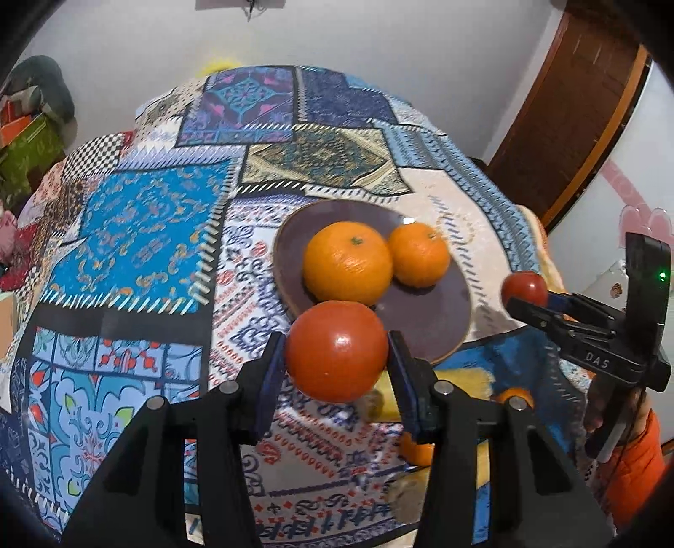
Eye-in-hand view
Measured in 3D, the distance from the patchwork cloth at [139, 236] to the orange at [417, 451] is 29.6 centimeters.
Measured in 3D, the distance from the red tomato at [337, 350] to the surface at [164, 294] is 16.2 centimeters.
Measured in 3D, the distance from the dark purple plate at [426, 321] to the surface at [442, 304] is 2.9 centimeters.
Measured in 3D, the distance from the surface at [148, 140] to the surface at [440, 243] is 45.2 centimeters.
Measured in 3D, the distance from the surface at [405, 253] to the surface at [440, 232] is 11.5 centimeters.
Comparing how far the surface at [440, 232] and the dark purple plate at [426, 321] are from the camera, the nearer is the dark purple plate at [426, 321].
